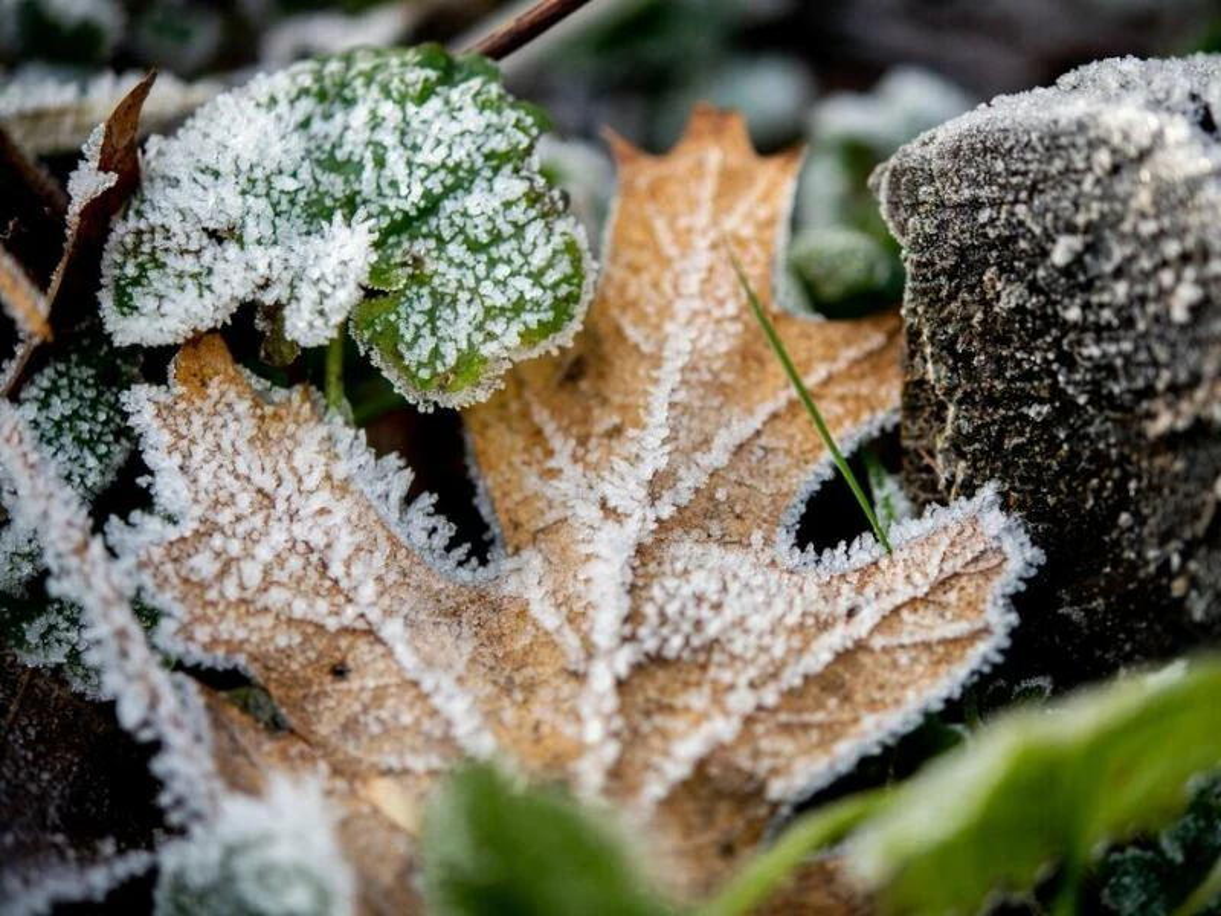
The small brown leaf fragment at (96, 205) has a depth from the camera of 146 mm.
